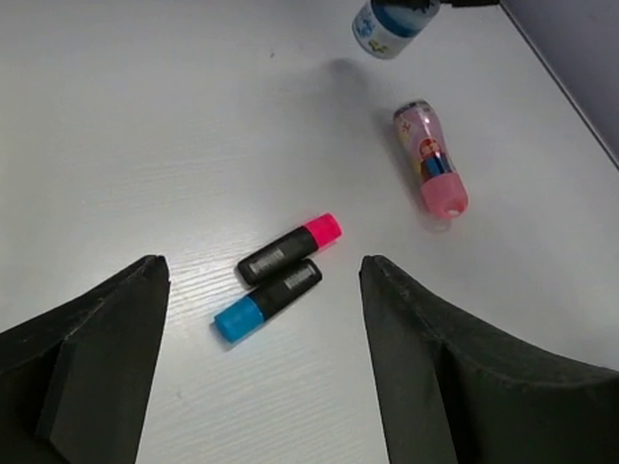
- Does pixel <553, 186> appear deeper in the image than pixel <248, 453>? True or false?
- True.
- Compare pixel <366, 213> with pixel <0, 205>: which one is closer to the camera?
- Pixel <0, 205>.
- Kindly provide the distance between pixel <534, 328> and pixel <553, 186>. Report lengths in cm.
- ~21.0 centimeters.
